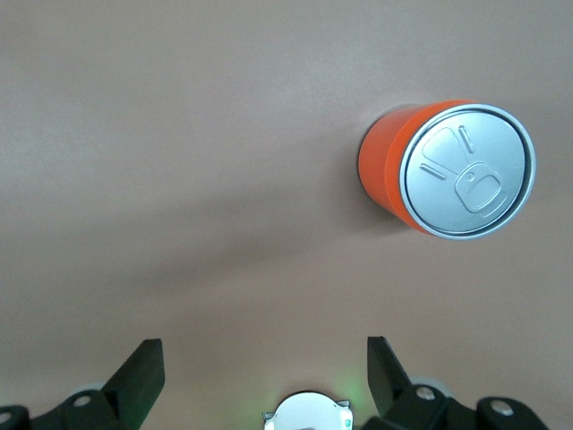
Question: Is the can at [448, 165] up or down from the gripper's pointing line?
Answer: Up

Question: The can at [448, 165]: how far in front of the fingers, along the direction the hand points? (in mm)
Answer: 258mm

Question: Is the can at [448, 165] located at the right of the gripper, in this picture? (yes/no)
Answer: Yes

